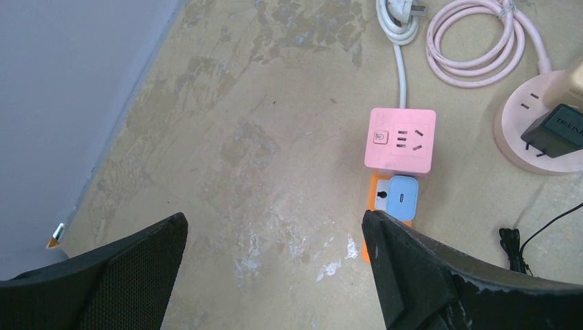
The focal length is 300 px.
(1) The black plug adapter at (553, 134), left of the hand or right of it?
Solution: right
(2) What's the camera depth reading for the black plug adapter at (553, 134)? Give it in m.
Solution: 0.243
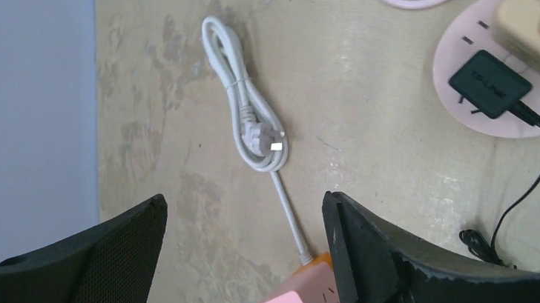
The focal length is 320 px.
(3) The pink adapter at (305, 297), left of the hand or right of it?
Solution: right
(4) What's the camera depth reading for the pink adapter at (305, 297)? Give it in m.
Solution: 0.254
